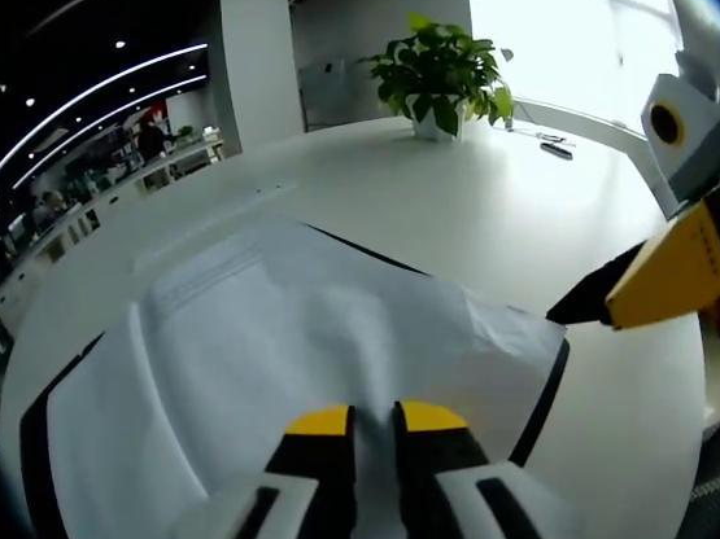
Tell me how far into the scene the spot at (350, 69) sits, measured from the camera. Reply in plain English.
Roughly 2419 millimeters.

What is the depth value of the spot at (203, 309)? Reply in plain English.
Its depth is about 184 millimeters.

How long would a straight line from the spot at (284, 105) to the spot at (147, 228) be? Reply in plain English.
Roughly 2634 millimeters in a straight line.

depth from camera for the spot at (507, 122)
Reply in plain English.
Depth: 891 millimeters.

